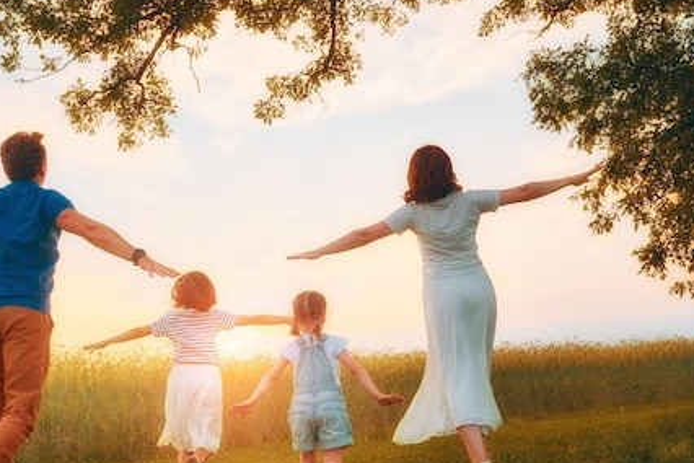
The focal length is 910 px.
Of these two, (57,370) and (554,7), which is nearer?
(57,370)

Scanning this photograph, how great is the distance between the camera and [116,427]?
595 inches

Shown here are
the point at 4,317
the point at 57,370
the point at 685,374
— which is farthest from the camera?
the point at 685,374

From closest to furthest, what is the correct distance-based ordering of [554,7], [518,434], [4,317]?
[4,317], [518,434], [554,7]

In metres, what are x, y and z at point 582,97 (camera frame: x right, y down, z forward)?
(4.49, -2.57, 17.54)

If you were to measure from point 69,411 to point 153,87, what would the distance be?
5.78 metres

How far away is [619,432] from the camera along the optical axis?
40.4ft

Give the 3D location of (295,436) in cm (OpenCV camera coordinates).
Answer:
(-42, 166, 746)

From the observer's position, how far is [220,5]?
15749mm

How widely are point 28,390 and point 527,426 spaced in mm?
11574

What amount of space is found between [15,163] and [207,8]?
9.05 meters

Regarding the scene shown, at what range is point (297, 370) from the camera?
7.73 metres

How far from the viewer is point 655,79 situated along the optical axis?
16.8 metres

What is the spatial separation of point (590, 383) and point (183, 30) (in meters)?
13.4

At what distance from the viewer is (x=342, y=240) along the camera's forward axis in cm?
732

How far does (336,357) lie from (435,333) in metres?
0.98

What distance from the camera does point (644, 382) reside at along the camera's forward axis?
76.4 ft

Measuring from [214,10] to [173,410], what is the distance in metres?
9.00

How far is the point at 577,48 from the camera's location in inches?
719

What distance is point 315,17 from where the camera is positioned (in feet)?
60.2

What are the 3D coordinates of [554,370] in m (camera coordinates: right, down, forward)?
(5.53, 3.71, 24.67)

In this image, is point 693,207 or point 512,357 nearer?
point 693,207

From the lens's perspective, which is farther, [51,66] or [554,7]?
[554,7]
